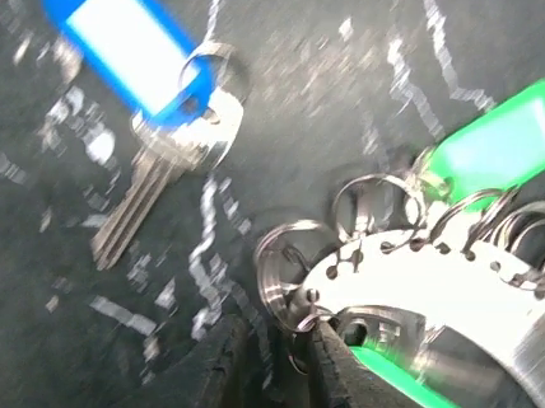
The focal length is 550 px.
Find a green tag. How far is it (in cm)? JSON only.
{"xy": [523, 136], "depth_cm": 14.8}
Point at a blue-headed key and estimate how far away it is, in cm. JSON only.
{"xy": [103, 9], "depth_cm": 12.9}
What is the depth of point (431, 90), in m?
0.15
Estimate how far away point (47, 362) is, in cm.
14.7
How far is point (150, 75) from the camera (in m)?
0.13
